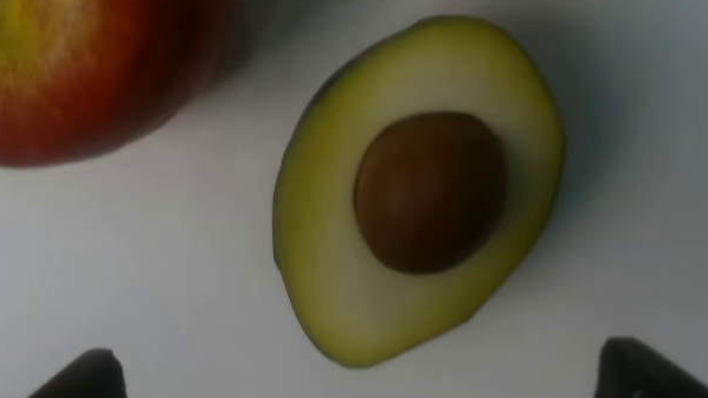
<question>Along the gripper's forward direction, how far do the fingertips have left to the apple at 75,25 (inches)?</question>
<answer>About 1.5 inches</answer>
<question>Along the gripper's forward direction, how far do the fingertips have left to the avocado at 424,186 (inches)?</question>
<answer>About 1.6 inches</answer>
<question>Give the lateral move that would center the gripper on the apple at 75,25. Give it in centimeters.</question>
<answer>Left 5.3 centimeters</answer>
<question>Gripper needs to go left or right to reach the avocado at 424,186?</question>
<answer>Right</answer>
